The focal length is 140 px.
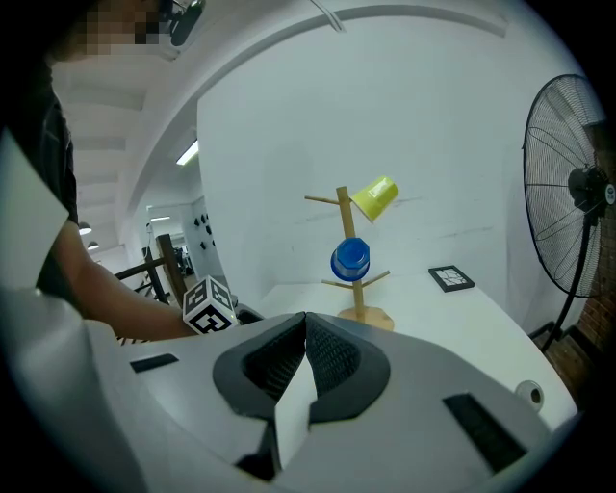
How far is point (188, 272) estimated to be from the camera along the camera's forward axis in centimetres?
424.8

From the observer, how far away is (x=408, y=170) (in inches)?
16.87

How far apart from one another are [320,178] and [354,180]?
0.440ft

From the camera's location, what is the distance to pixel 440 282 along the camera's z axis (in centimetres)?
38.1

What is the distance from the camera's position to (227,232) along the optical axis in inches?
29.90

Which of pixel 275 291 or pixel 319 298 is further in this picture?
pixel 275 291

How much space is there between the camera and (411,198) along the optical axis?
1.473 ft

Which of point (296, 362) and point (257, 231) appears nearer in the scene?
point (296, 362)

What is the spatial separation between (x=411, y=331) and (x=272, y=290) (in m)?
0.572

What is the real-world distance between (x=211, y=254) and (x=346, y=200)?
4.377 meters

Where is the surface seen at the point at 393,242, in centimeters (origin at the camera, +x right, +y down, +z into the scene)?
(32.1, -1.0, 50.6)

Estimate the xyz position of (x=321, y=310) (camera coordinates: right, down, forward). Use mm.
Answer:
(43, 213, 446)

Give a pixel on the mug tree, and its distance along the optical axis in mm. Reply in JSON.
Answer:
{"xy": [358, 259], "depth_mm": 199}

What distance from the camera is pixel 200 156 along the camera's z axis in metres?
0.713

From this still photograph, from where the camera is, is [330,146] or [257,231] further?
[257,231]

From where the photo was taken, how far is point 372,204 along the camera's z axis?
0.238 m

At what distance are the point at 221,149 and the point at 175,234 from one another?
14.737 feet

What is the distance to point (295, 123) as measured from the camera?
506 millimetres
